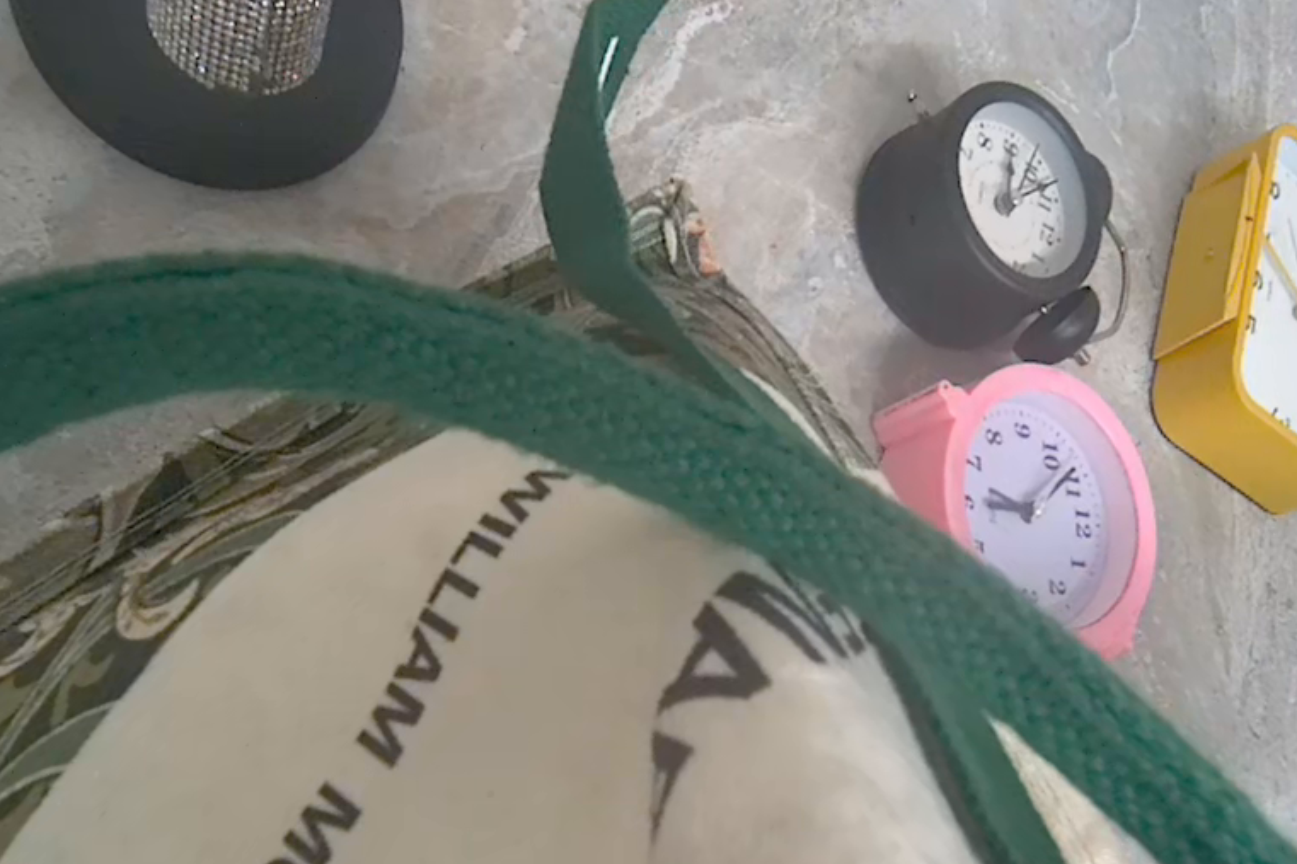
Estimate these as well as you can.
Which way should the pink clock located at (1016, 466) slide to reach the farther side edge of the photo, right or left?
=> left
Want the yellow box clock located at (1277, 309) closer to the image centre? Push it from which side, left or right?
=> right
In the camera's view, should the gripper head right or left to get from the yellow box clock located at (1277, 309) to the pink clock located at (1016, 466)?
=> left
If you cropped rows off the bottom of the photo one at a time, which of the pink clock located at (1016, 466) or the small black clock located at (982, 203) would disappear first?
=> the pink clock
